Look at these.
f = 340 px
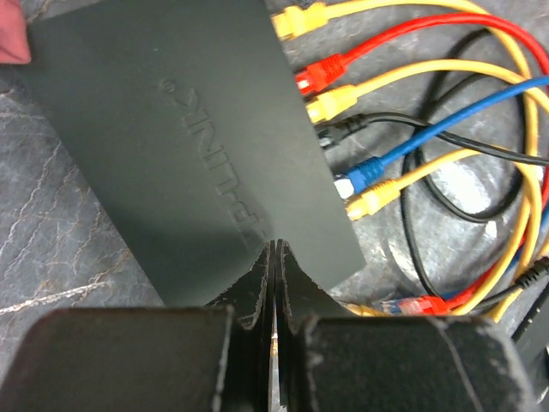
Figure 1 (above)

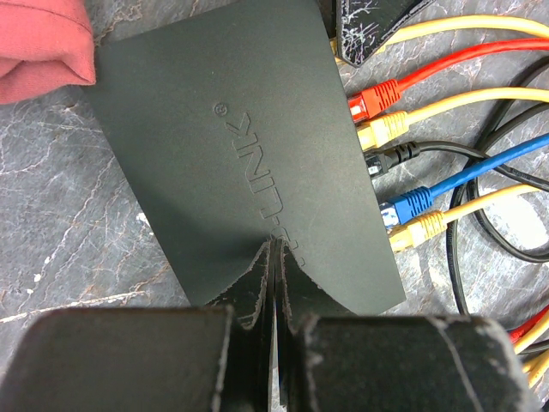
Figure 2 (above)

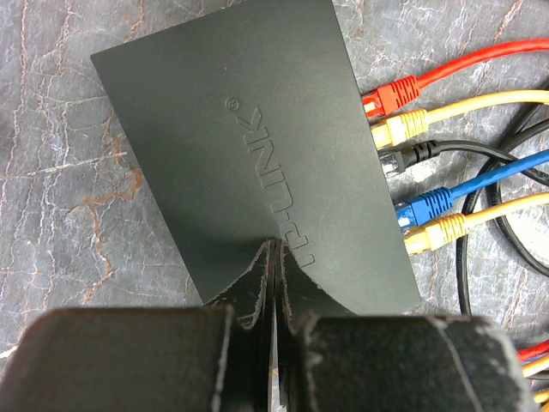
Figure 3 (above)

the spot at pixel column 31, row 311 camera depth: 17 centimeters
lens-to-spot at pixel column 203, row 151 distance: 14 centimeters
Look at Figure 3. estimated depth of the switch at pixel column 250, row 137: 14 centimeters
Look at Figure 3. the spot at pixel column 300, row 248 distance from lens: 16 centimeters
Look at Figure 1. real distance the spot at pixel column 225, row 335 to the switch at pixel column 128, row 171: 12 centimeters
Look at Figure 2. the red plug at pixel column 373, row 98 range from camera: 16 centimeters
